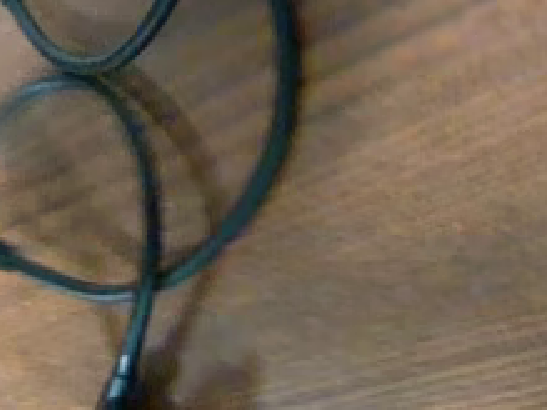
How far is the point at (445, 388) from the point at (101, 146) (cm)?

13.6 cm

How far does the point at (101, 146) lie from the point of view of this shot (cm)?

26.1 cm

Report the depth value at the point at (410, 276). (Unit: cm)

19.3 cm

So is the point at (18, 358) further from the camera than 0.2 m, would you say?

yes

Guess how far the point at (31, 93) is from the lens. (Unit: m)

0.284 m

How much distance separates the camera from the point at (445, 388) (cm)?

18.6 cm

